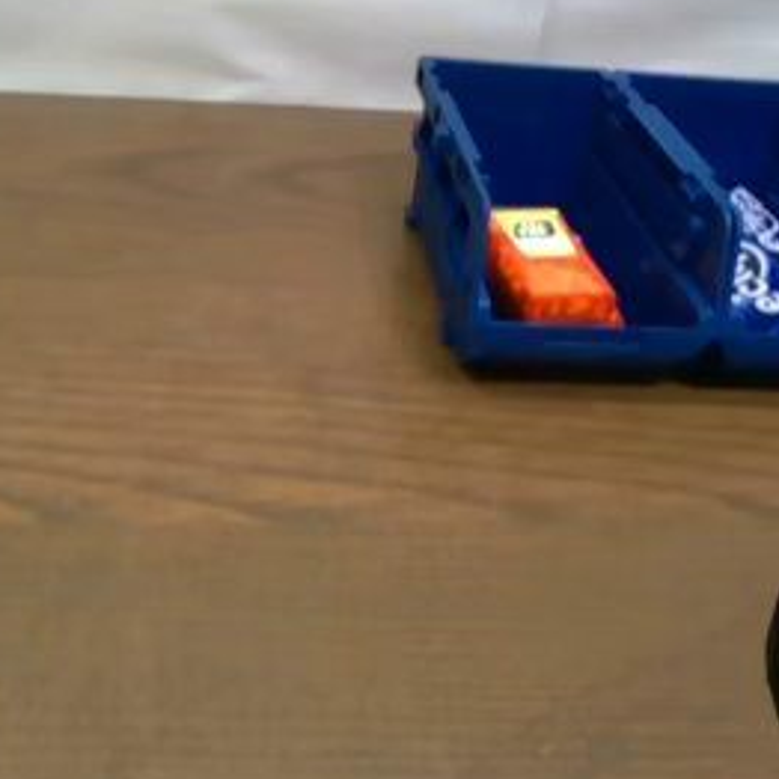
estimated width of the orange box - 0.04 m.
